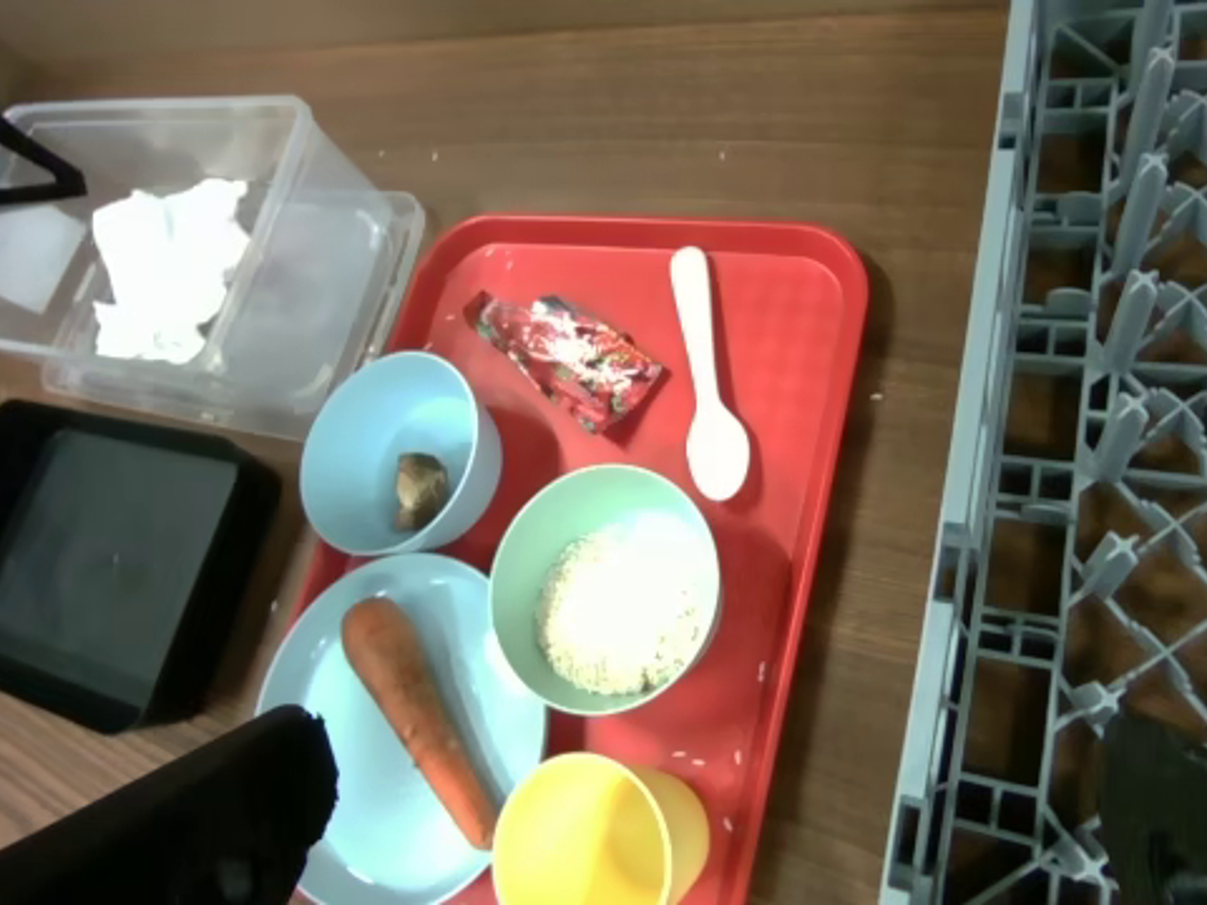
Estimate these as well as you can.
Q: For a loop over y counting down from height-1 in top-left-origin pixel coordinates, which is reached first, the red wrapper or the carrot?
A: the carrot
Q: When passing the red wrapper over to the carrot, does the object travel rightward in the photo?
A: no
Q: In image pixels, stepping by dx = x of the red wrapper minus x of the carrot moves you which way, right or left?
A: right
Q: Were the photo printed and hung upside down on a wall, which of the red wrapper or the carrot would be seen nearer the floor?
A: the red wrapper
